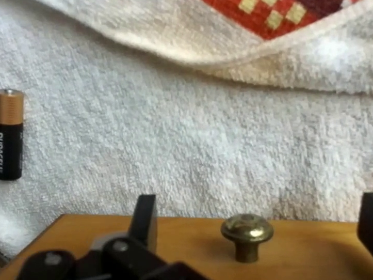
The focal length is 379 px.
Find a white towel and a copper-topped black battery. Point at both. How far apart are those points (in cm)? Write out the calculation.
White towel: pixel (188, 140), depth ≈ 19.0 cm
Copper-topped black battery: pixel (7, 145), depth ≈ 20.0 cm
Difference in the image plane ≈ 9.5 cm
Depth difference = 20.0 − 19.0 = 1.0 cm
Straight-line distance = √(difference in the image plane² + depth difference²) = √(9.5² + 1.0²) = 9.6 cm
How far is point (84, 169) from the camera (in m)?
0.21
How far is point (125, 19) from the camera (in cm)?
17.3
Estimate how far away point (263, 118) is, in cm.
18.1
